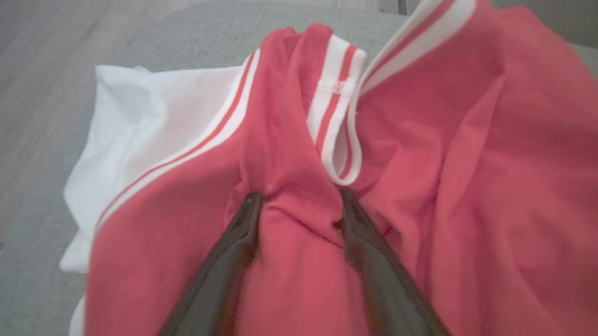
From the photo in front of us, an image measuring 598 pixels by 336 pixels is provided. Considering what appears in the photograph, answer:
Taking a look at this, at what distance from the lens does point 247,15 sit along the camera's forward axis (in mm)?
158

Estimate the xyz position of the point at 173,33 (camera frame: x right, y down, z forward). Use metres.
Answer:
(-0.087, -0.101, 0.154)

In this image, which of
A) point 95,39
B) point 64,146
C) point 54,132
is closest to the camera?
point 64,146

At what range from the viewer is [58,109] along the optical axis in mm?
596

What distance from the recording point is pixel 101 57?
25.68 inches

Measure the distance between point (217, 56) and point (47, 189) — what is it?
125 mm

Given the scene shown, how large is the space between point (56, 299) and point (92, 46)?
2.961 feet

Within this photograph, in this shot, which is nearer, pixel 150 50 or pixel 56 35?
pixel 150 50

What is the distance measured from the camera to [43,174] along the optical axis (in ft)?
0.415

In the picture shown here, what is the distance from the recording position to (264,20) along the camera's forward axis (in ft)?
0.509

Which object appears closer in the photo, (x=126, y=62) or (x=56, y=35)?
(x=126, y=62)

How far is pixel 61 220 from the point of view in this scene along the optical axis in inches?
4.39

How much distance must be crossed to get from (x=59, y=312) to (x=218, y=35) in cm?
17.4

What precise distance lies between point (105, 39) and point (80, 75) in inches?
5.69

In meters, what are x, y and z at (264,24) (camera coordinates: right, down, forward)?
(-0.024, -0.106, 0.154)

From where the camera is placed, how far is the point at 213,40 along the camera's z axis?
0.148 m

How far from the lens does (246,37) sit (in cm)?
14.9
